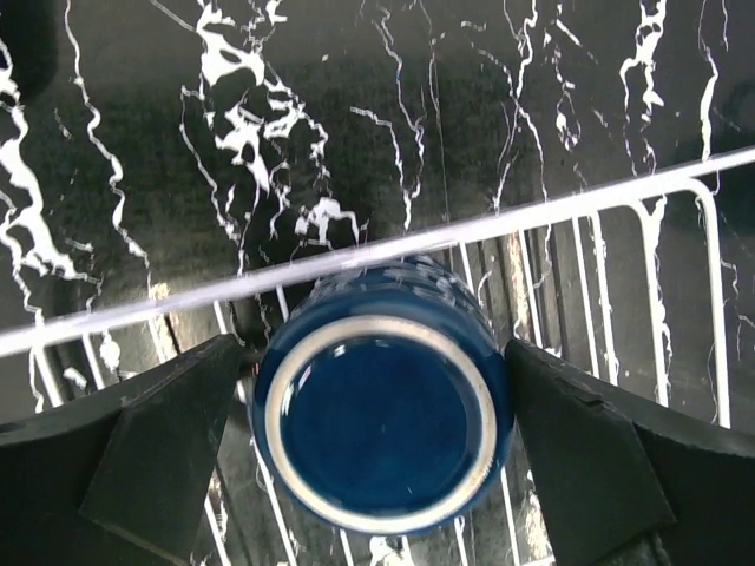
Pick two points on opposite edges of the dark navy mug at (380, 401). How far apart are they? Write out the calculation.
Real span ≈ 8.0 cm
Edge pixels: (254, 432), (504, 372)
Apparent span = √((504 - 254)² + (432 - 372)²) = 257 px
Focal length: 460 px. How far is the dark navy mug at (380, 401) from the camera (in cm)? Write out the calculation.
Distance from the camera = focal length × real span / apparent span = 460 × 8.0 / 257 = 14.3 cm
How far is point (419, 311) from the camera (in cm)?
13.4
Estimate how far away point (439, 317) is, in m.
0.135
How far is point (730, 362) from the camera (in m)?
0.295
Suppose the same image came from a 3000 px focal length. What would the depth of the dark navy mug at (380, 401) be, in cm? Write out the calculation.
Distance from the camera = focal length × real span / apparent span = 3000 × 8.0 / 257 = 93.4 cm
